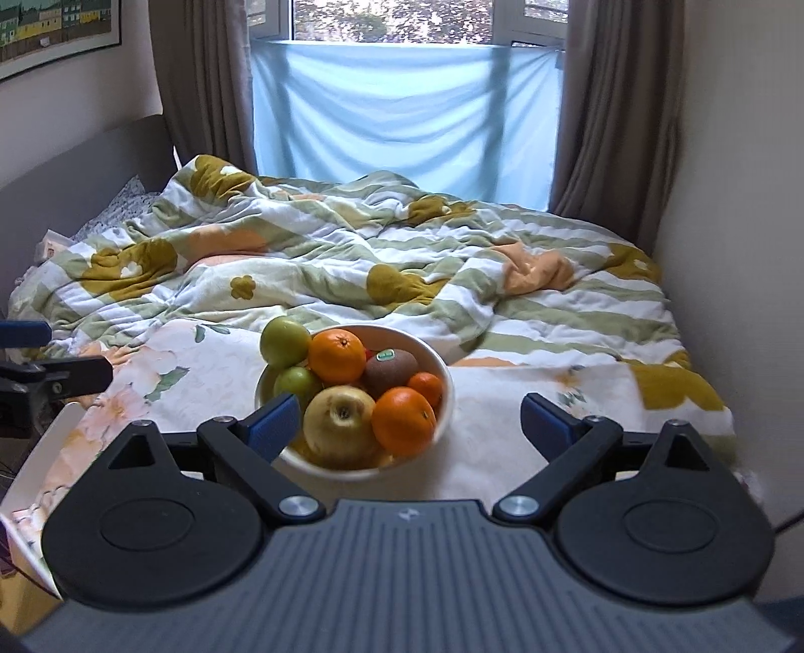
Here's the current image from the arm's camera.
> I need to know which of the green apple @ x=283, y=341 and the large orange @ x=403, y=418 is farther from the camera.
The green apple lies farther out.
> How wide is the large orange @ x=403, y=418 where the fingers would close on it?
My estimate is 5.5 cm.
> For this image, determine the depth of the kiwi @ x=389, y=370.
That's 35.7 cm.
